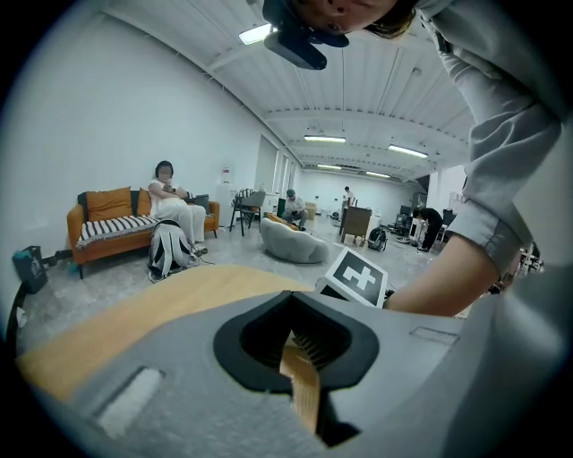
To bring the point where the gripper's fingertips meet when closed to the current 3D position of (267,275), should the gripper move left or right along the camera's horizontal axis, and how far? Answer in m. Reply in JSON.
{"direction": "left", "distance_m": 0.079}

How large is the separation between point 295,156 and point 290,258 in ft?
15.181

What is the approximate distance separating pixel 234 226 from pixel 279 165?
3.025 meters

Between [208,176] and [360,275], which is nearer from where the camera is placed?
[360,275]

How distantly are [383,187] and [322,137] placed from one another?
303.3 centimetres

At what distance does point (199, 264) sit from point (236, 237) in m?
0.964

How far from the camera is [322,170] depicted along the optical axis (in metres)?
4.861

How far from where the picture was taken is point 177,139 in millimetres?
1437

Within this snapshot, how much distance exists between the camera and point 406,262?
1869mm

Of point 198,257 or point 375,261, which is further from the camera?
point 375,261

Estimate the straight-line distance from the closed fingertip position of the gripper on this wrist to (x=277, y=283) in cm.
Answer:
32.6

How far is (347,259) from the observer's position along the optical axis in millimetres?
146

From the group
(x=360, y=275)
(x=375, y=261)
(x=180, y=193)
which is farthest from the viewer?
(x=375, y=261)

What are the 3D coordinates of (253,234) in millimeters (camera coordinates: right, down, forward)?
(-614, 167, 2363)

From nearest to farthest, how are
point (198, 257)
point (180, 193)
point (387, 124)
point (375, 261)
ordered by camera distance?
point (198, 257), point (180, 193), point (375, 261), point (387, 124)

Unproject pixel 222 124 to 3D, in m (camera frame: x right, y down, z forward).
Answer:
(-1.255, -1.927, 2.082)

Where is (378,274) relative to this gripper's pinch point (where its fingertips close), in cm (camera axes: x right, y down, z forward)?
(9.6, 0.3, 2.5)

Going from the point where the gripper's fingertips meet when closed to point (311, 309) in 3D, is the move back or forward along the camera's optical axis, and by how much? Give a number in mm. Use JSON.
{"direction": "back", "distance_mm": 35}

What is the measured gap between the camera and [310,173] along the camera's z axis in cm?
495.4

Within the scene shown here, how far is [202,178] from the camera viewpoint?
206.0 centimetres

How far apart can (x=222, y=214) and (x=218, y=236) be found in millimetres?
656

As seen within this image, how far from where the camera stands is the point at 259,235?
2.346m

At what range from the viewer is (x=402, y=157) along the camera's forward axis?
11.299ft

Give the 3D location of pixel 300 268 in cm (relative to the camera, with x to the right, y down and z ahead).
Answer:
(13.1, 47.2, 142.7)

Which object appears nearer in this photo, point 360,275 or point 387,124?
point 360,275

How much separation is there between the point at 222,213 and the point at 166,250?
5.659ft

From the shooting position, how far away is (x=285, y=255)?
1500 millimetres
